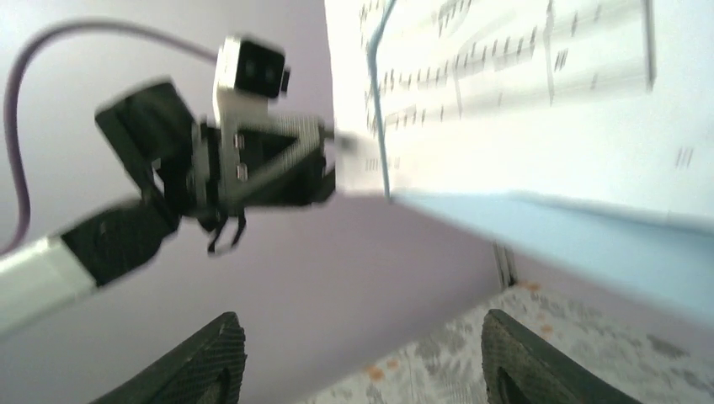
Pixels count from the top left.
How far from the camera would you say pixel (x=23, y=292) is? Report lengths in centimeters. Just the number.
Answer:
28.2
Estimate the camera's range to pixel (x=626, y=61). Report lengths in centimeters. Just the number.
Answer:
10.7
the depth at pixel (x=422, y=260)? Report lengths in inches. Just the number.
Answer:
31.9
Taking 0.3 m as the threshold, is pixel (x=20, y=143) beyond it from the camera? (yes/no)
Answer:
yes
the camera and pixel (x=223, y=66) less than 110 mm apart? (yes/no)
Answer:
no
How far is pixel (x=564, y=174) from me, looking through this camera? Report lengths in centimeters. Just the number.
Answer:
14.1
